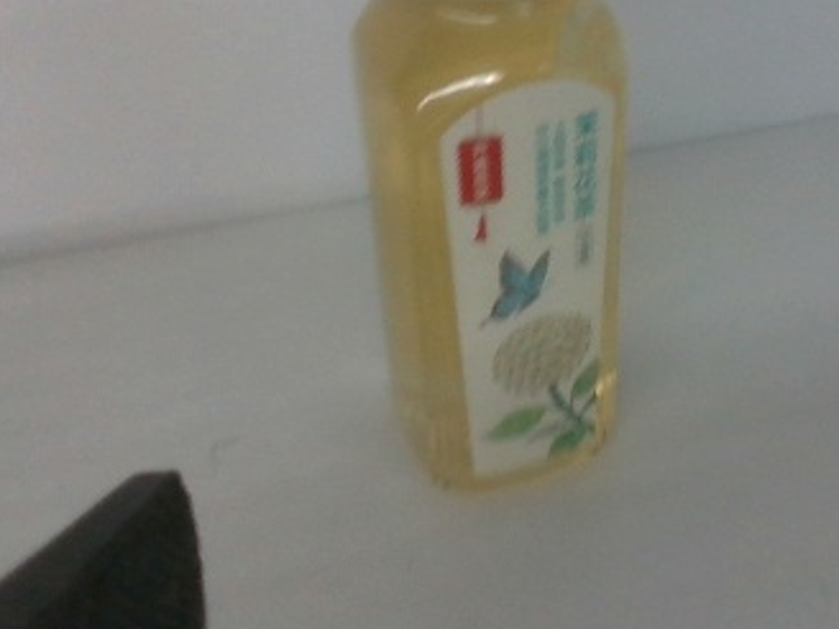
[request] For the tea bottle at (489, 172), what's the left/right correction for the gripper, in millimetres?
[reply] Left: 12 millimetres
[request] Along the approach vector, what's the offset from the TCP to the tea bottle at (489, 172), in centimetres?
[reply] 15.0 centimetres
